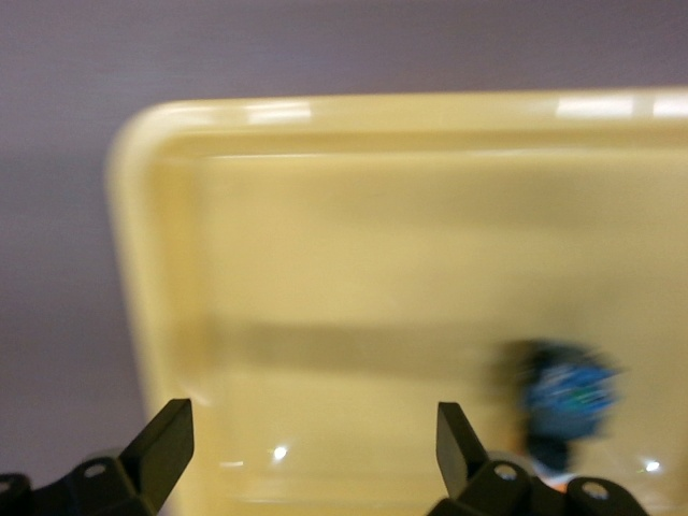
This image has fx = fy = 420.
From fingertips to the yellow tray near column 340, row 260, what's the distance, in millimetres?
77mm
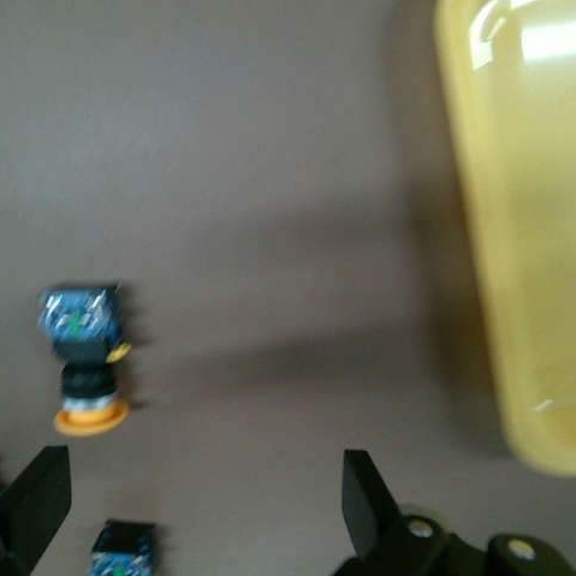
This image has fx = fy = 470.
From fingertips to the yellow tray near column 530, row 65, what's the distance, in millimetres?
231mm
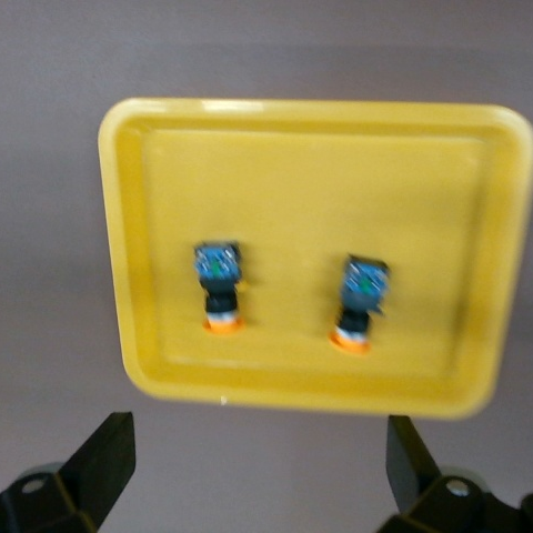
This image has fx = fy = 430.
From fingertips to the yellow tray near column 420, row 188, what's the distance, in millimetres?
252mm
